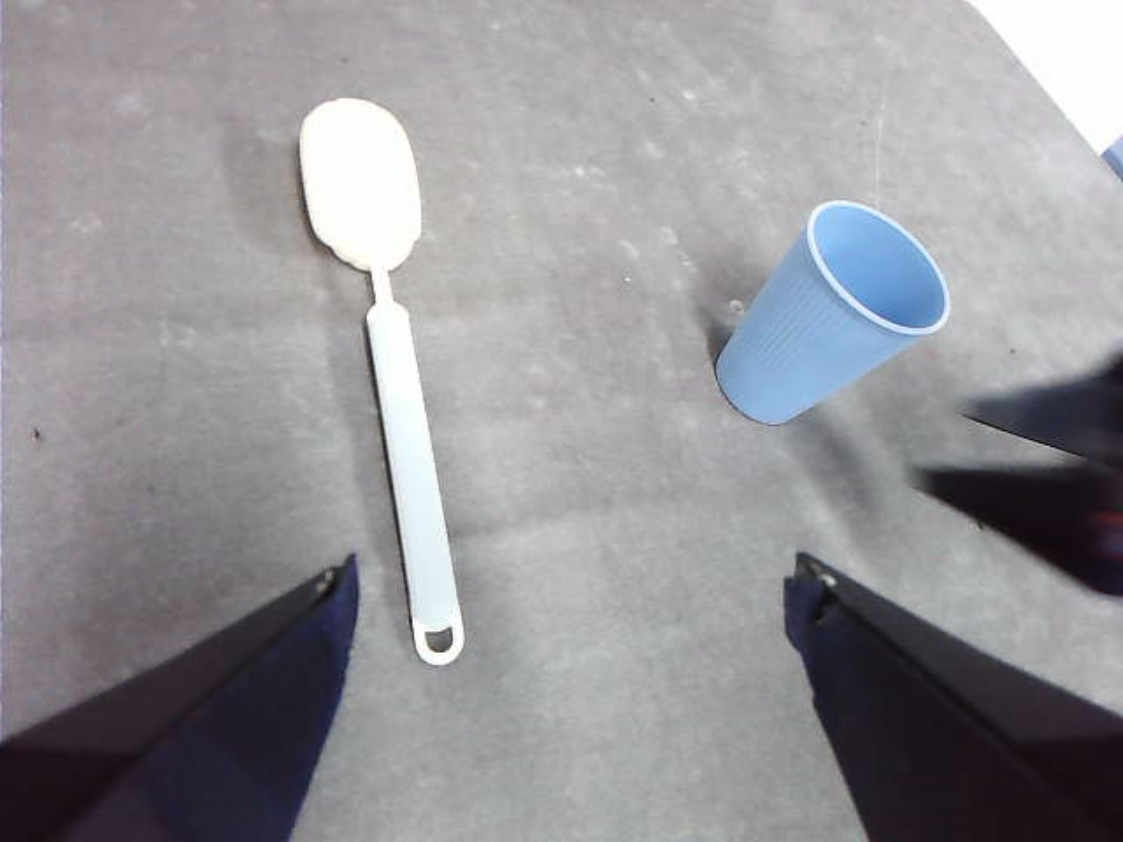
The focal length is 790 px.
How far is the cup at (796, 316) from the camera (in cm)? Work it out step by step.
Real span ~ 12.3 cm
Opposite edges: (716, 366), (918, 243)
Span in pixels = sqrt((918 - 716)**2 + (366 - 243)**2) = 237 px
Depth = focal length * real span / span in pixels = 790 * 12.3 / 237 = 41.0 cm
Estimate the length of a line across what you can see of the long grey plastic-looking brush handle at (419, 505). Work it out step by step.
Real span ~ 16.6 cm
Opposite edges: (388, 300), (443, 663)
Span in pixels = sqrt((443 - 388)**2 + (663 - 300)**2) = 367 px
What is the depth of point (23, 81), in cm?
38.6
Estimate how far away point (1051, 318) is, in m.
0.644
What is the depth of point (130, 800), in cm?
7.5
